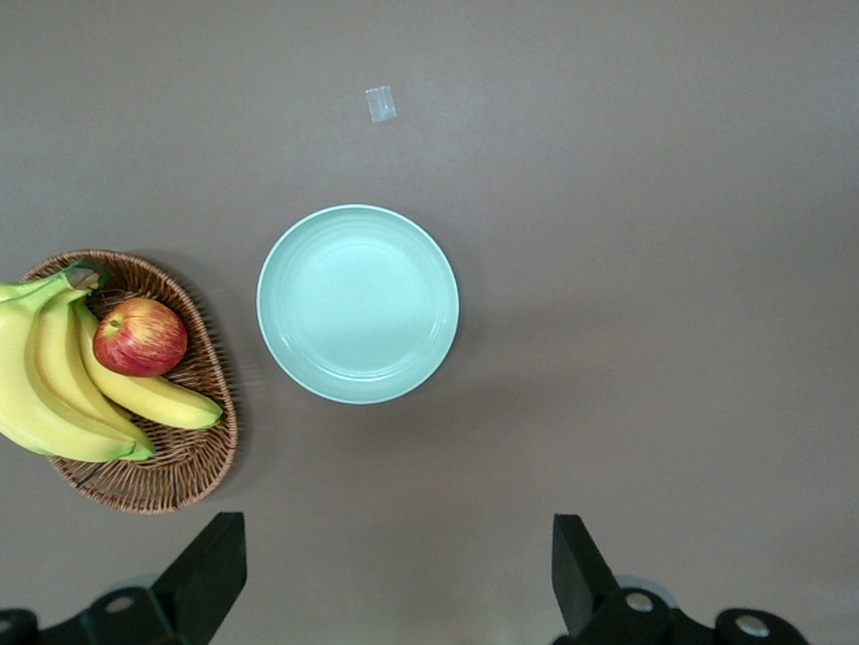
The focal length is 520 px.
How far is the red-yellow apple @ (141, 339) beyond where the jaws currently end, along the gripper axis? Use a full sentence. The red-yellow apple @ (141, 339) lies ahead of the gripper tips, along the gripper axis, by 30.2cm.
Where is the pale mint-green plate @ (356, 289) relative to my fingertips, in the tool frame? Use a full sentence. The hand-frame displacement from the fingertips to the pale mint-green plate @ (356, 289) is 6.9cm to the left, 6.9cm up and 37.0cm forward.
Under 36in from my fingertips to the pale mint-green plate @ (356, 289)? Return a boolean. True
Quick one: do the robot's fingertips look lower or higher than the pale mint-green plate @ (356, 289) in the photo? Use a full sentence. In the photo, the robot's fingertips appear lower than the pale mint-green plate @ (356, 289).
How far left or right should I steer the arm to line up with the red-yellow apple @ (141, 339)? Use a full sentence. Relative to the jaws, the side-to-side position of the red-yellow apple @ (141, 339) is 25.2cm to the left.
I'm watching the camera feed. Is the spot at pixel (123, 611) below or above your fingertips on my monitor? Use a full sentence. In the photo, the spot at pixel (123, 611) is below the fingertips.
